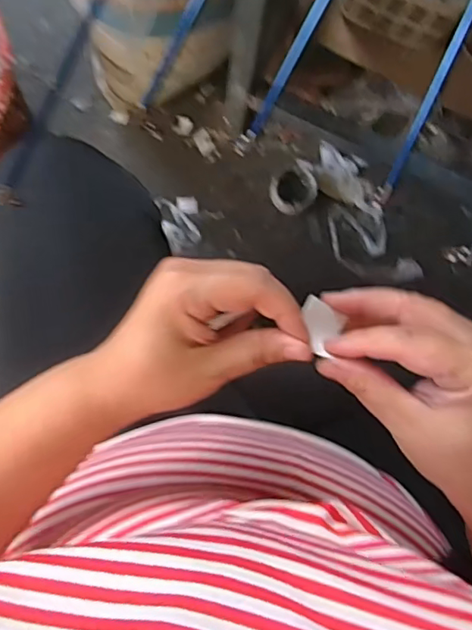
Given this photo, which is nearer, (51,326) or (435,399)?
(435,399)

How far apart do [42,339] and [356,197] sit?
29.08 inches

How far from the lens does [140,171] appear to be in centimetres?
105.2

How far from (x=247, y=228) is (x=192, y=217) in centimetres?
11.0

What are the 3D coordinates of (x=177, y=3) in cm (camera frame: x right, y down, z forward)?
(-8.1, -42.9, 73.0)

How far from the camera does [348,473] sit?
0.39 meters

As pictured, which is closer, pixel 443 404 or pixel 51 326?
pixel 443 404

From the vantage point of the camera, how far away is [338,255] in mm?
1039

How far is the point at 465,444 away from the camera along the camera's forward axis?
10.12 inches

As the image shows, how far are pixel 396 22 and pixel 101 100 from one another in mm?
539

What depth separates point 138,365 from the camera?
0.857ft

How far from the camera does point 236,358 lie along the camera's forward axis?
0.874ft

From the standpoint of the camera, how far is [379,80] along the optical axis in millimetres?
996

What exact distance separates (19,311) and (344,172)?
0.75 metres

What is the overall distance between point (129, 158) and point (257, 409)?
0.69 m

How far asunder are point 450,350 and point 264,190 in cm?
83.9

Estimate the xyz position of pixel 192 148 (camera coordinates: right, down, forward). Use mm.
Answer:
(-87, -326, 1036)

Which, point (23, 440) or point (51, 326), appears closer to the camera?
point (23, 440)

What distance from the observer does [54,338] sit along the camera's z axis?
0.48 meters

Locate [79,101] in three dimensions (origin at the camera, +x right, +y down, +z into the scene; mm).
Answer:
(-298, -406, 1002)

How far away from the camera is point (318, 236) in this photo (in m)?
1.04
